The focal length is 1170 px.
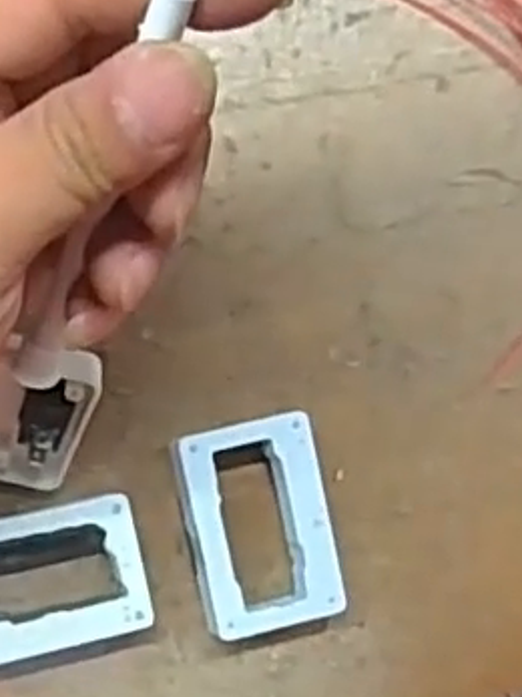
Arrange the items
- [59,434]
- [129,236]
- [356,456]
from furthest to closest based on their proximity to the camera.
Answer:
1. [356,456]
2. [59,434]
3. [129,236]

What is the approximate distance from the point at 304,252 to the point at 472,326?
0.058 meters

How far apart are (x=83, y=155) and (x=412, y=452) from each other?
17.3 centimetres

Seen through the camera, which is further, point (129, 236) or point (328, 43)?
point (328, 43)

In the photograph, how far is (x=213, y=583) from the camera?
335mm

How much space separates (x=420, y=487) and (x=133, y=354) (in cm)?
9.9

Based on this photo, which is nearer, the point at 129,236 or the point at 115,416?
the point at 129,236

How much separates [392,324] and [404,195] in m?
0.039

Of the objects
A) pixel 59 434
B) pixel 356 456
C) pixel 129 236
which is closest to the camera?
pixel 129 236

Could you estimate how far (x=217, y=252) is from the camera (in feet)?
1.170

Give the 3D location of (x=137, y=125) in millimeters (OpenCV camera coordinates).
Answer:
(-24, -42, 233)

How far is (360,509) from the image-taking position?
36.4cm

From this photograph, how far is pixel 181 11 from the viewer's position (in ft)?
0.777

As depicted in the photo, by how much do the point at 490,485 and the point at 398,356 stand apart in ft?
0.165

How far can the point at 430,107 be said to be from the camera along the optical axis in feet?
1.242

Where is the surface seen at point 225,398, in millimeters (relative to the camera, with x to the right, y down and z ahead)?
(-10, 15, 354)

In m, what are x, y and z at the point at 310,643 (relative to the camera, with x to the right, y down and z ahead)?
(0.016, 0.090, 0.354)

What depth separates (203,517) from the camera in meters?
0.335

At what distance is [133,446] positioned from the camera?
0.345m

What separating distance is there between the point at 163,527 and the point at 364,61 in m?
0.152

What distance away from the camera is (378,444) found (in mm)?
366

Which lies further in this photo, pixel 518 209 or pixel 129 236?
pixel 518 209

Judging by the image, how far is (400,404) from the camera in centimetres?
36.9
